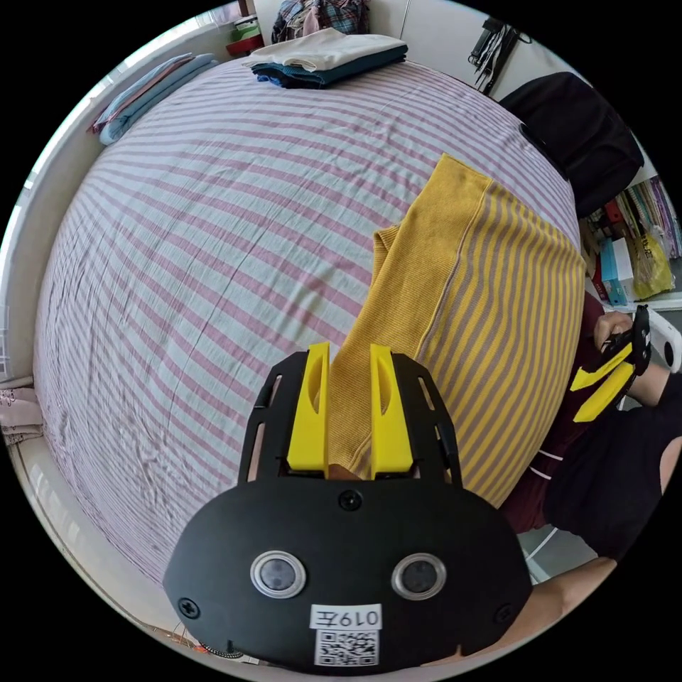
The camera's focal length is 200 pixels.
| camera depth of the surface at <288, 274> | 25 cm |
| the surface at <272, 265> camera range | 25 cm |
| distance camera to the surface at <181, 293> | 25 cm |
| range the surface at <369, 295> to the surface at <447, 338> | 11 cm |
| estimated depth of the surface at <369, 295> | 23 cm |
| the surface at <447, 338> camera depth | 24 cm |
